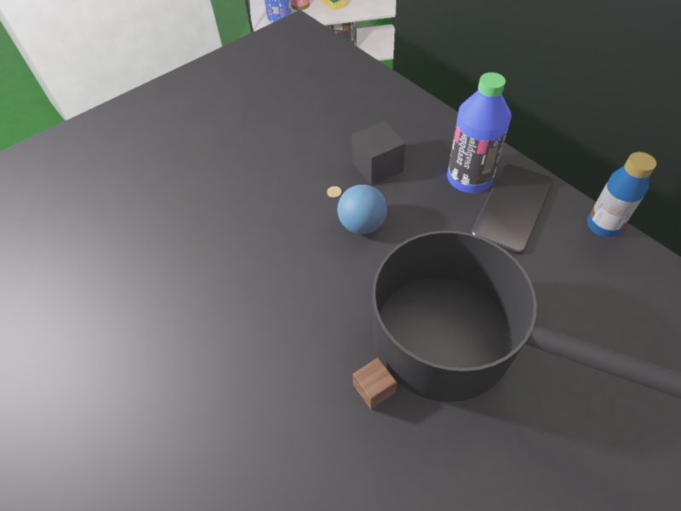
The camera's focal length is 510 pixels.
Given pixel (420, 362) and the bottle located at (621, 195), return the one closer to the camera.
pixel (420, 362)
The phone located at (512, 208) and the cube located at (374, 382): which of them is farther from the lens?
phone
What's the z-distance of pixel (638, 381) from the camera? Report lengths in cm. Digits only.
46.7
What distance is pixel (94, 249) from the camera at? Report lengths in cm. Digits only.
71.2
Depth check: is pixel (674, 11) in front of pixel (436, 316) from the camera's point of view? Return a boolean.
False
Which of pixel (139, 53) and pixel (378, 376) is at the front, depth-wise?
pixel (378, 376)
